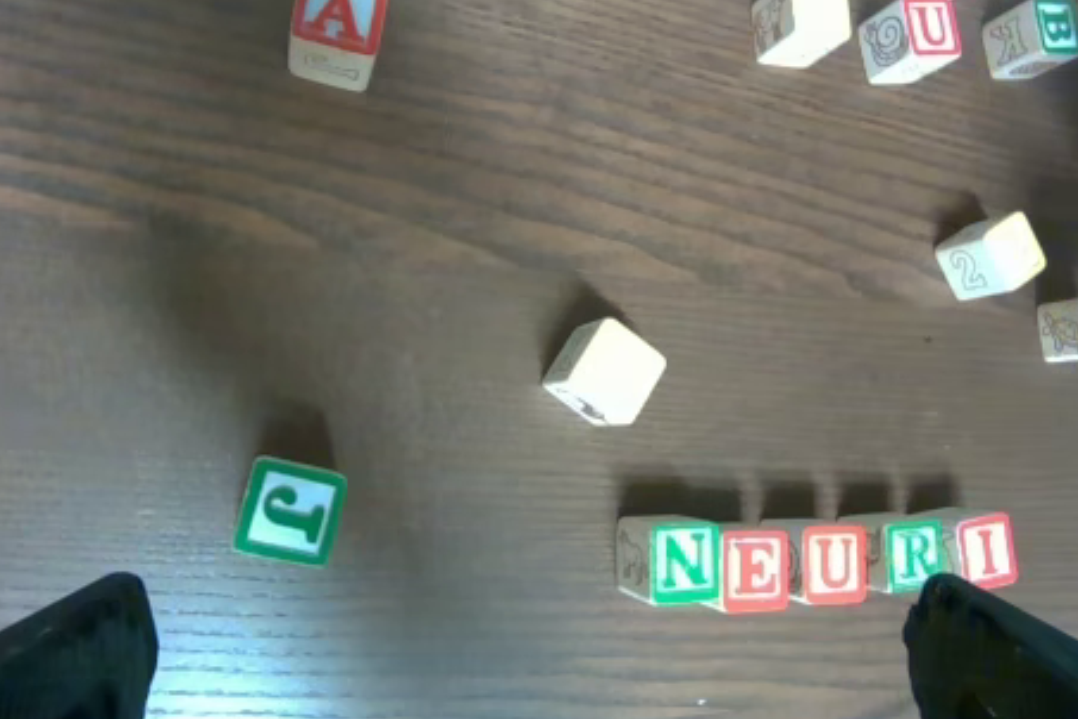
Looking at this photo, what's the depth of the green cube located at column 293, row 498?
1) 24.8 centimeters
2) 46.2 centimeters
1)
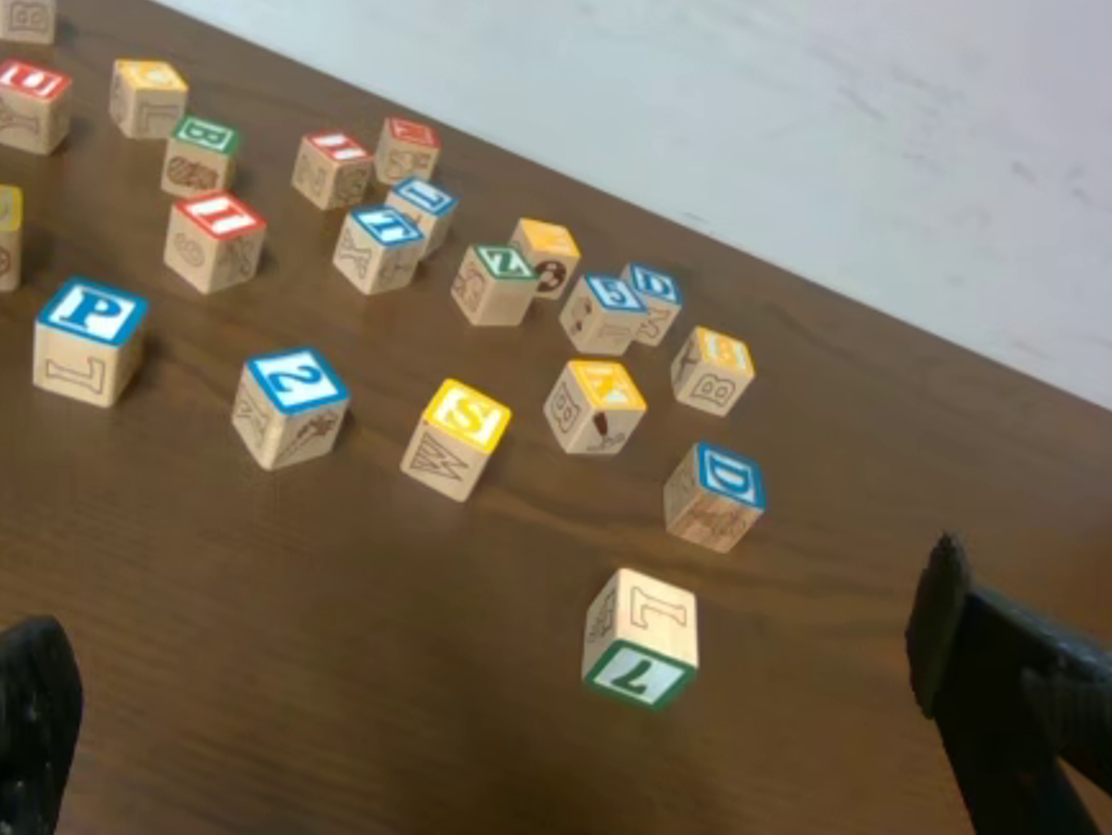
Looking at this photo, what's the depth of the pale-sided cube located at column 641, row 644?
1) 39.9 centimeters
2) 18.1 centimeters
3) 12.2 centimeters
4) 26.9 centimeters
4)
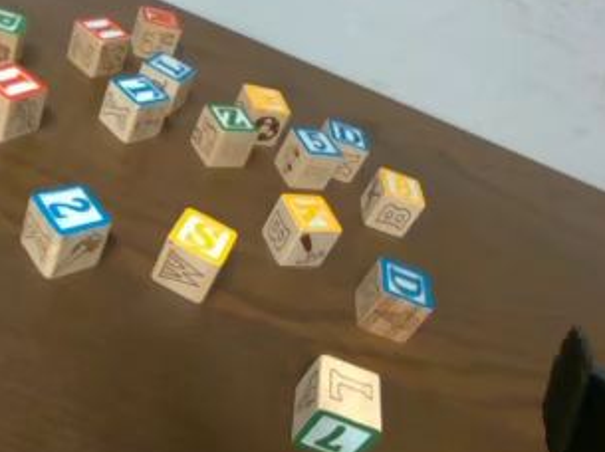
Looking at this photo, what's the depth of the pale-sided cube located at column 68, row 221?
1) 29.7 centimeters
2) 18.3 centimeters
1)
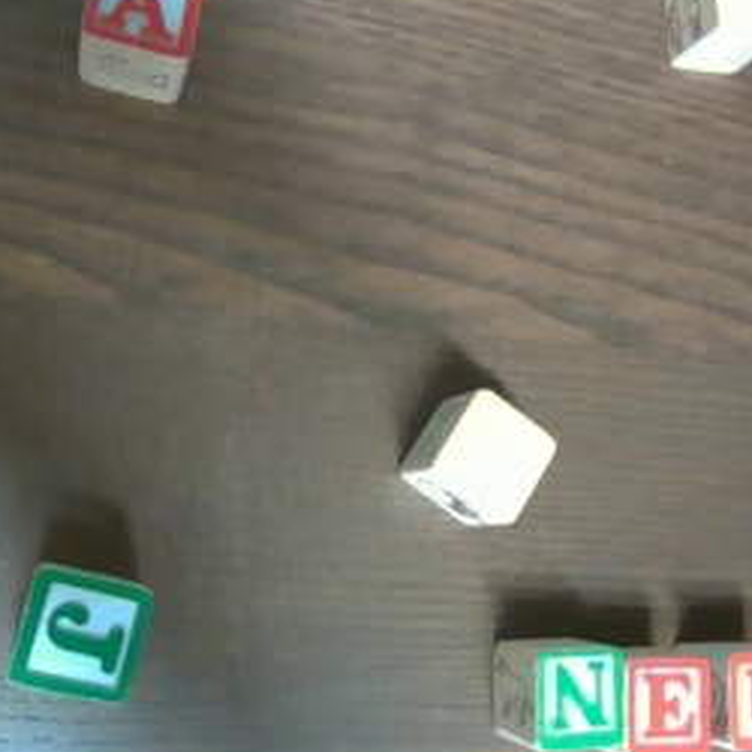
Looking at this photo, what's the depth of the pale-sided cube located at column 726, row 4?
1) 33.4 centimeters
2) 18.0 centimeters
1)
